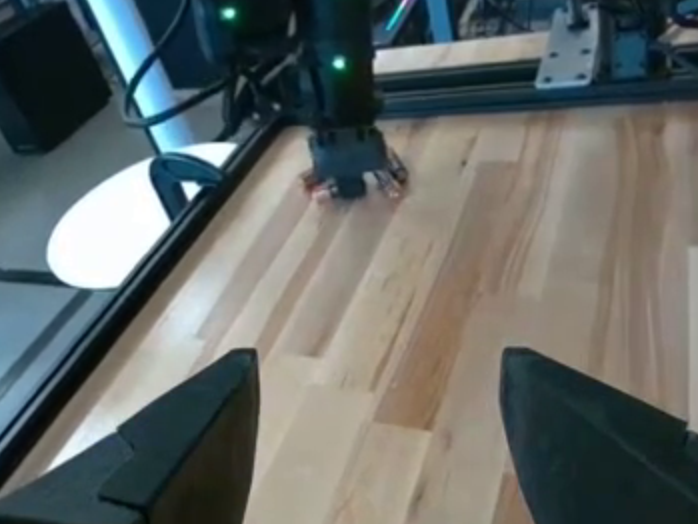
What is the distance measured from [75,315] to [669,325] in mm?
2156

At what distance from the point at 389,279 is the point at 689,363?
0.209 m

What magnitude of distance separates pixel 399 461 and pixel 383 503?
0.027 meters

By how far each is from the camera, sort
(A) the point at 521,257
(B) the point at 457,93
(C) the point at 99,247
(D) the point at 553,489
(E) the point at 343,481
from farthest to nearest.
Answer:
(C) the point at 99,247 → (B) the point at 457,93 → (A) the point at 521,257 → (E) the point at 343,481 → (D) the point at 553,489

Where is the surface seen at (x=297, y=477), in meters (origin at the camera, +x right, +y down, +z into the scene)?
(-0.030, 0.125, 0.375)

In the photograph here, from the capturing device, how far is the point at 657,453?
0.230 feet

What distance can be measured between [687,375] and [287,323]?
0.264 meters

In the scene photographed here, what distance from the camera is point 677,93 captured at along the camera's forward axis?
57.5 cm

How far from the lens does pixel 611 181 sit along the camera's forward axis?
51.6cm

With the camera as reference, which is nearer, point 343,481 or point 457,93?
point 343,481

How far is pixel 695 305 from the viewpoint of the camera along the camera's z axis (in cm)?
39.9

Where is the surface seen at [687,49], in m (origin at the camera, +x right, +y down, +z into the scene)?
(0.310, -0.195, 0.601)

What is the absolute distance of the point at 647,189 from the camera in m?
0.495

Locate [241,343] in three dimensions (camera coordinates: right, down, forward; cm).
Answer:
(-8.0, 6.0, 47.9)

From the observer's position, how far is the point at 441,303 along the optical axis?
457mm

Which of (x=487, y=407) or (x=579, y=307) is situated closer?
(x=487, y=407)

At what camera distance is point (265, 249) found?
568 millimetres

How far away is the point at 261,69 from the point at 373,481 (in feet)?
1.031

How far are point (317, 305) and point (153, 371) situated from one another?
13.2cm

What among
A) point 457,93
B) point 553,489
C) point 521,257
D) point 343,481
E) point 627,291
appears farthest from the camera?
point 457,93

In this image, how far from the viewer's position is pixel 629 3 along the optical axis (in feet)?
1.776

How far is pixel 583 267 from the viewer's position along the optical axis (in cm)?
45.0

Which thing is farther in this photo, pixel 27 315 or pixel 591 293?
pixel 27 315
